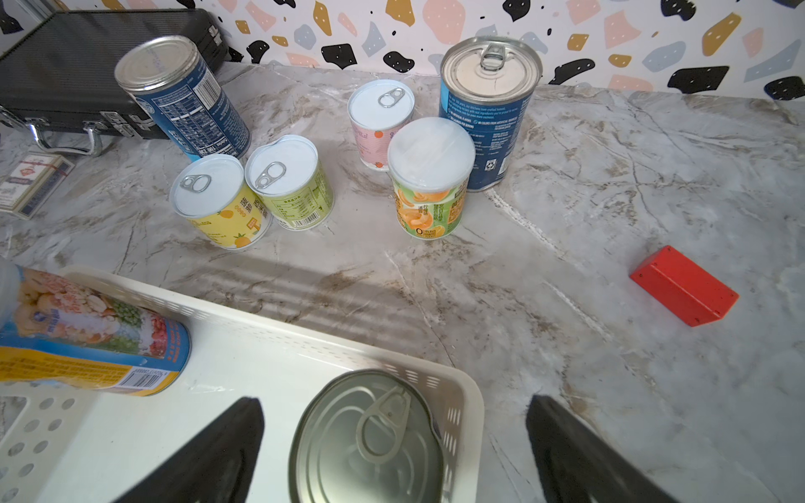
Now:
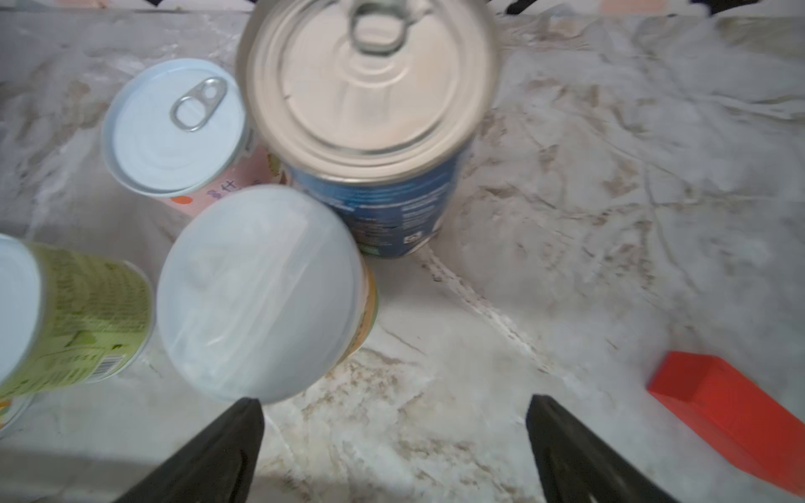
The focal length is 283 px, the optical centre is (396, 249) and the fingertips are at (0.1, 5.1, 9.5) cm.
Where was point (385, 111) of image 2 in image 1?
[493, 85]
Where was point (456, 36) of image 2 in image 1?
[524, 67]
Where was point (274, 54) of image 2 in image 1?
[452, 66]
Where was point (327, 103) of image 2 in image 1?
[471, 80]
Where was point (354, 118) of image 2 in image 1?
[480, 85]
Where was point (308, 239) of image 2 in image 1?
[454, 133]
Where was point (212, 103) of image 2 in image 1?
[397, 98]
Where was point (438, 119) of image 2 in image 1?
[514, 88]
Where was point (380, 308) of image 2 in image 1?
[463, 215]
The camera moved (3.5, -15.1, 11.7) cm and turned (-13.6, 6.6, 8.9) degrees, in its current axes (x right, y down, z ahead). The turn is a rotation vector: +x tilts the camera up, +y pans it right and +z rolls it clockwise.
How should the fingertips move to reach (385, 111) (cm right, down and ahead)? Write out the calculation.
Match in image 1: (493, 85)
Lens distortion: small, but non-square pixels can throw off triangulation
Estimated depth ≈ 9.1 cm
Right of the camera ≈ -0.3 cm
Down from the camera ≈ -4.2 cm
From the fingertips = (right, down, depth) − fingertips = (-0.3, -4.2, 9.1) − (0.1, 5.1, 9.5) = (-0.4, -9.3, -0.4) cm
Is that point where the fingertips would close? no
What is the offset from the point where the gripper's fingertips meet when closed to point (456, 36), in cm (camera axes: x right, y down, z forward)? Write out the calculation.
Match in image 1: (524, 67)
Lens distortion: small, but non-square pixels can throw off triangulation
Estimated depth ≈ 9.6 cm
Right of the camera ≈ 2.0 cm
Down from the camera ≈ -6.7 cm
From the fingertips = (right, down, depth) − fingertips = (2.0, -6.7, 9.6) − (0.1, 5.1, 9.5) = (1.9, -11.8, 0.1) cm
Is that point where the fingertips would close? no
